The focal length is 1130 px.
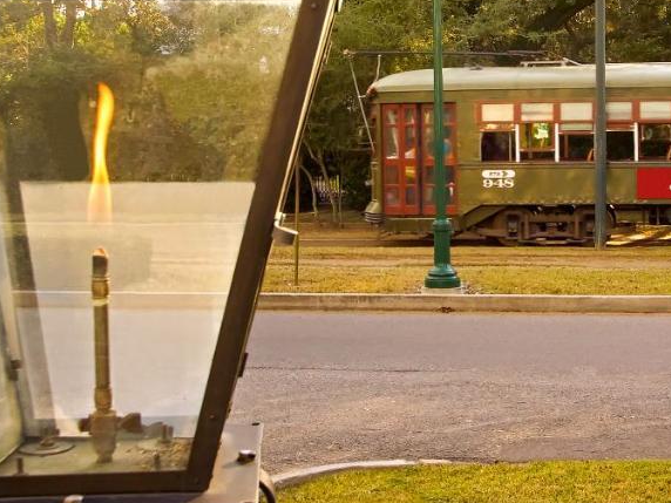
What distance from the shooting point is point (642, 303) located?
1274 cm

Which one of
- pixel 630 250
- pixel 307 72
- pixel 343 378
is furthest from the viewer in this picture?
pixel 630 250

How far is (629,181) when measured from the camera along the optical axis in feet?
70.0

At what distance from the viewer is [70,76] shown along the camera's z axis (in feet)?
7.67

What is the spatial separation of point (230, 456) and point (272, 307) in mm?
11003

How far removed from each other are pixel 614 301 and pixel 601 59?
8165 millimetres

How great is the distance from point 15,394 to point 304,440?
5.30 metres

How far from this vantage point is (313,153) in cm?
3070

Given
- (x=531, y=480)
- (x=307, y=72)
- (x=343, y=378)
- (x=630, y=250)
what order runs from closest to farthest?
(x=307, y=72) → (x=531, y=480) → (x=343, y=378) → (x=630, y=250)

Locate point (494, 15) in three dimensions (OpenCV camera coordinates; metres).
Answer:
(3.87, -5.76, 27.08)

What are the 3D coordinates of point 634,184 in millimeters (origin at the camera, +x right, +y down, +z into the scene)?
(5750, -1275, 21318)

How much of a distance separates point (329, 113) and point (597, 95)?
1022 centimetres

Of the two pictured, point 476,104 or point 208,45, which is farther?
point 476,104

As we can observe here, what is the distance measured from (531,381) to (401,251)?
1173 centimetres

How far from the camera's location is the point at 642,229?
24.3 m

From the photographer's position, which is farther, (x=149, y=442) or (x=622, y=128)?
(x=622, y=128)

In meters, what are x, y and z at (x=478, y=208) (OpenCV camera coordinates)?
(2.84, -0.86, 22.37)

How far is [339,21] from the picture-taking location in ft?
90.2

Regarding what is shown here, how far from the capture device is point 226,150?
90.0 inches

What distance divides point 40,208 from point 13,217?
0.07m

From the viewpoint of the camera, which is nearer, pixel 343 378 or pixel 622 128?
pixel 343 378

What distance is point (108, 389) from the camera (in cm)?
243

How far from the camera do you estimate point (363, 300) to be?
13618 mm
